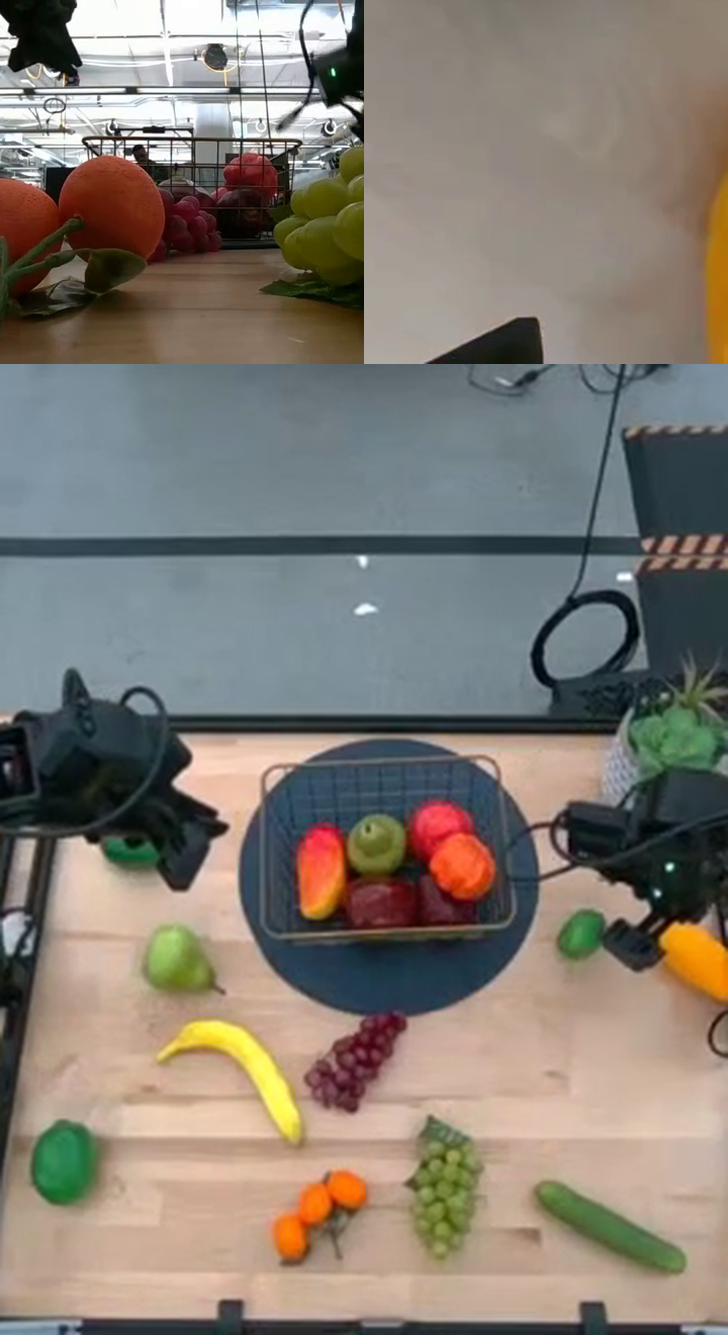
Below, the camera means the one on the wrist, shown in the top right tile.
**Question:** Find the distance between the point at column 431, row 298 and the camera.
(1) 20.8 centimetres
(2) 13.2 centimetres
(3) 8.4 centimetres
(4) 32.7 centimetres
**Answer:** (1) 20.8 centimetres

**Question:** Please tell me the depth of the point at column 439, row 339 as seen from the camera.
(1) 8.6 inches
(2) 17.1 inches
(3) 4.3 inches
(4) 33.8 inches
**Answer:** (1) 8.6 inches

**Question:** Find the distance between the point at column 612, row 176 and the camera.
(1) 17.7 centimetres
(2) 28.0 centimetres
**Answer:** (1) 17.7 centimetres

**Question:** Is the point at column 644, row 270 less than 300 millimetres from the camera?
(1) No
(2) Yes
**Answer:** (2) Yes

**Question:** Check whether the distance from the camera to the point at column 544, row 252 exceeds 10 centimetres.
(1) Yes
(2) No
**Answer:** (1) Yes

